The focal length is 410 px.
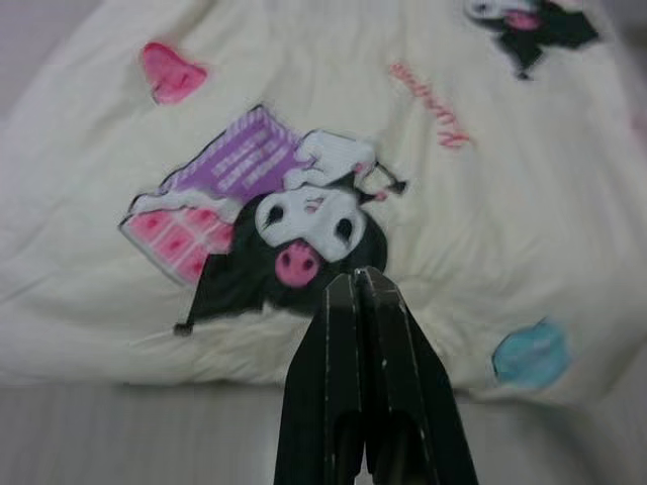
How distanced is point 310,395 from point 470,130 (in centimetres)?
43.8

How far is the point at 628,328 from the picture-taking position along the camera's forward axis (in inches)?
15.50

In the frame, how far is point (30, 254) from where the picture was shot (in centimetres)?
34.2

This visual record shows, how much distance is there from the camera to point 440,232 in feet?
1.28

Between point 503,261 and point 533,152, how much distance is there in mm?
135

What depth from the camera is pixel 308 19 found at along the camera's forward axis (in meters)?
0.51

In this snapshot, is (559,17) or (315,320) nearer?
(315,320)

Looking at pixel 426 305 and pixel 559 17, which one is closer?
pixel 426 305

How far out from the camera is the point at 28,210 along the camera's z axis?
0.35 meters

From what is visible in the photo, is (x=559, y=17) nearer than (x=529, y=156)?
No

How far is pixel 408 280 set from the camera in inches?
15.13

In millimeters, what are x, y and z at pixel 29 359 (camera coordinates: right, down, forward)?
(-254, 97, 356)

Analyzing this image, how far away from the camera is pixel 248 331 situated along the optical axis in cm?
37.4

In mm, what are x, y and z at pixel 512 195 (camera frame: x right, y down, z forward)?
(185, -50, 413)

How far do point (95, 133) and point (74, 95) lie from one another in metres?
0.05

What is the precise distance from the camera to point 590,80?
50.0 cm

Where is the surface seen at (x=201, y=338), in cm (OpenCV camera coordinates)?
(-11.2, 8.4, 37.4)

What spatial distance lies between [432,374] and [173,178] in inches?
13.57

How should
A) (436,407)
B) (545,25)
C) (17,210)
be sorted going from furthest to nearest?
(545,25), (17,210), (436,407)

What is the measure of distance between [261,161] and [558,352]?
0.34 m

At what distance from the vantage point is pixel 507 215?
403 millimetres

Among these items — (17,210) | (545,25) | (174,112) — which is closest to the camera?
(17,210)

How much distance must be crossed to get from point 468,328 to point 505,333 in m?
0.04
